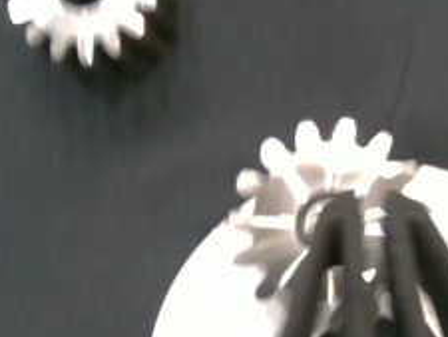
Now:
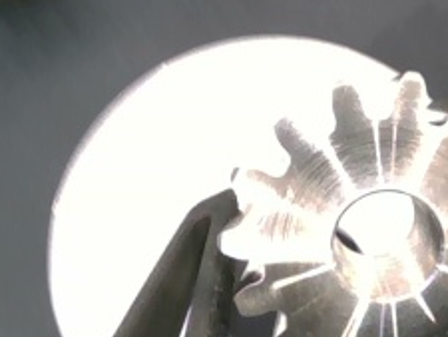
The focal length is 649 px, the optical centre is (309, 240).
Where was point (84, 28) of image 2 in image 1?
[174, 106]
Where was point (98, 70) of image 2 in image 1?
[183, 145]
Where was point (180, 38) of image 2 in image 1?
[263, 121]
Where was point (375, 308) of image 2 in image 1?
moved
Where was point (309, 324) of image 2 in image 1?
moved
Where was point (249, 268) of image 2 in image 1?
moved
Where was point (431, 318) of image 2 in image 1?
moved
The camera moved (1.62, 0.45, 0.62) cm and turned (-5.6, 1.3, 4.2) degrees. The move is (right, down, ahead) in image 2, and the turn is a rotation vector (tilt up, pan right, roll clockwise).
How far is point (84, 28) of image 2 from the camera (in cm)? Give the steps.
Same point in image 1: (174, 106)
Lens distortion: small
Without the rotation = (174, 106) rotated by (5.6, -1.3, -4.2) degrees = (143, 49)
Shift in x = 143 - 84 = 59 px
Pixels from centre = 143 - 309 = -166 px
Depth = (focal length * move right - pixels from centre * move ahead) / shift = (649 * 1.62 - (-166) * 0.62) / 59 = (1051.38 - (-102.92)) / 59 = 1154.3 / 59 = 19.6 cm
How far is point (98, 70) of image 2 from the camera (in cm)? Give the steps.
Same point in image 1: (183, 145)
Lens distortion: small
Without the rotation = (183, 145) rotated by (5.6, -1.3, -4.2) degrees = (156, 89)
Shift in x = 156 - 98 = 58 px
Pixels from centre = 156 - 309 = -153 px
Depth = (focal length * move right - pixels from centre * move ahead) / shift = (649 * 1.62 - (-153) * 0.62) / 58 = (1051.38 - (-94.86)) / 58 = 1146.24 / 58 = 19.8 cm
